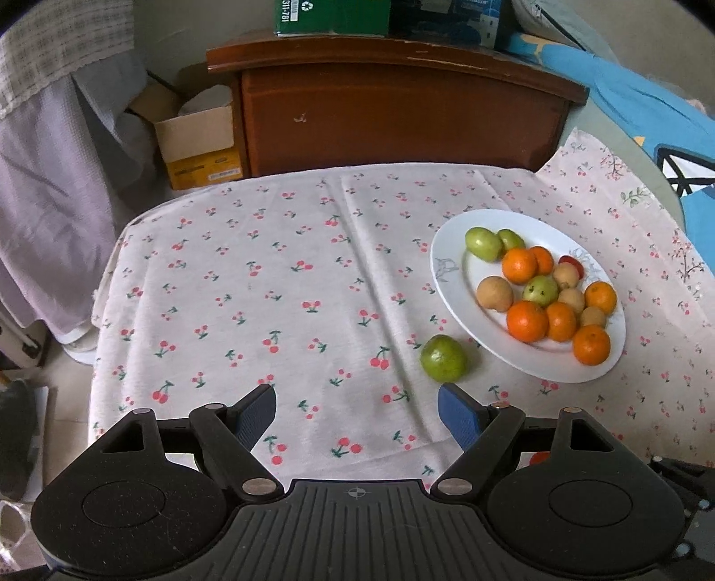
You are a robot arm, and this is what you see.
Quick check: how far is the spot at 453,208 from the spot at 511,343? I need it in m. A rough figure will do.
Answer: About 0.18 m.
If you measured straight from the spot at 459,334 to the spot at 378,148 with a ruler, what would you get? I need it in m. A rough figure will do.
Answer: About 0.26 m.
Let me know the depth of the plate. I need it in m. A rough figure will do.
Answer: About 0.25 m.
